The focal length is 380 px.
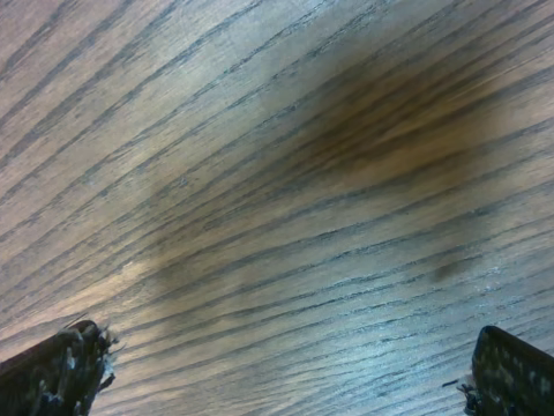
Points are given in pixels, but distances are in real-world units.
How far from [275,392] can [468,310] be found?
7.5 centimetres

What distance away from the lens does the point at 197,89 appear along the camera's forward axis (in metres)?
0.10

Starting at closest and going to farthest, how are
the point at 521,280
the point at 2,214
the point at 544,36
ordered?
the point at 544,36
the point at 521,280
the point at 2,214

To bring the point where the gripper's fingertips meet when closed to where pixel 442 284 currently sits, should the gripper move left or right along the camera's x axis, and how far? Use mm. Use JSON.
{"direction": "right", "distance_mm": 46}

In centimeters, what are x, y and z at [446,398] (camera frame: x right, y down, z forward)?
(5.9, 6.6, 12.6)

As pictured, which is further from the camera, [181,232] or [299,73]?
[181,232]

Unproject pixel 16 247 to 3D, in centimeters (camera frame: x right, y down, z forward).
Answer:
(-9.3, 1.4, 13.7)

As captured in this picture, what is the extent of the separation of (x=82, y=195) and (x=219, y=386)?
85 millimetres

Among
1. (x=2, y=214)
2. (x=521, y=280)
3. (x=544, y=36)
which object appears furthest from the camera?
(x=2, y=214)

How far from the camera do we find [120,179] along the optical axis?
0.393 feet

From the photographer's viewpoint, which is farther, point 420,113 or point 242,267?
point 242,267

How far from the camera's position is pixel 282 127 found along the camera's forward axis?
0.343ft

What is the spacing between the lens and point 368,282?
4.58 inches

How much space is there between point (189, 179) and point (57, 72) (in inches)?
1.92

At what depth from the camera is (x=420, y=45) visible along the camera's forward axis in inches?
3.58

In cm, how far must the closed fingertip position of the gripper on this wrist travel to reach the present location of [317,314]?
3.1

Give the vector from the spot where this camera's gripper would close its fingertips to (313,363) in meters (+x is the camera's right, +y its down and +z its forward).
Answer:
(0.009, 0.020, 0.036)

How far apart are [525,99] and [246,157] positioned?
0.07 meters

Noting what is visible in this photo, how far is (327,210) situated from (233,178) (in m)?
0.03

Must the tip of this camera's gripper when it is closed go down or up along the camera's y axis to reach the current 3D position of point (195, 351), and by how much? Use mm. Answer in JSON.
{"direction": "down", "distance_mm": 18}

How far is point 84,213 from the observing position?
4.98 inches

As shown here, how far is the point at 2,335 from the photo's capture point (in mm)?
154

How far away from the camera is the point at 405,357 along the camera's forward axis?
0.12 m

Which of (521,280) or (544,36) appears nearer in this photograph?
(544,36)

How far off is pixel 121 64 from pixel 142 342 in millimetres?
98

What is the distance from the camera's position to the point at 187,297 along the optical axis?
131 millimetres

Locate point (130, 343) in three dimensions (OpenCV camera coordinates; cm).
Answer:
(-5.5, 5.1, 14.3)
